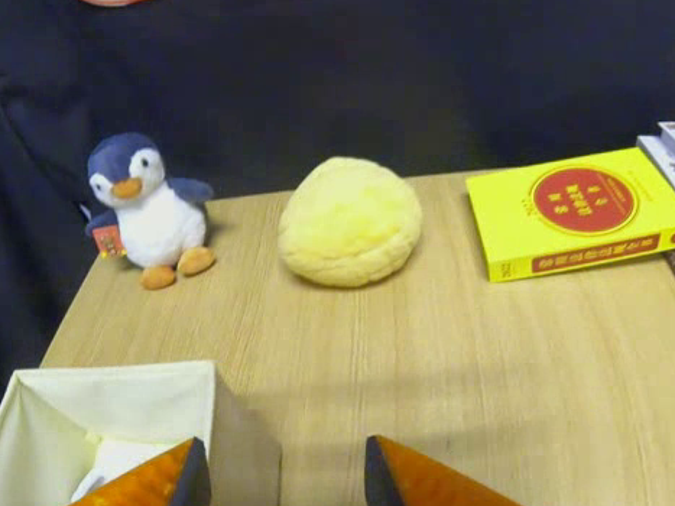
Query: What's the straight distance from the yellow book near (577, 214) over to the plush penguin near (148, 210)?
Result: Straight line: 20.9 inches.
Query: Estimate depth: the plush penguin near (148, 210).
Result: Roughly 23.4 inches from the viewpoint.
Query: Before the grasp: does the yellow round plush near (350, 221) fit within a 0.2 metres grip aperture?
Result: Yes.
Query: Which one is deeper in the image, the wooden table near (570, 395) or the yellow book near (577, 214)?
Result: The yellow book is more distant.
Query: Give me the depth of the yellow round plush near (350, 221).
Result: Somewhere near 19.5 inches.
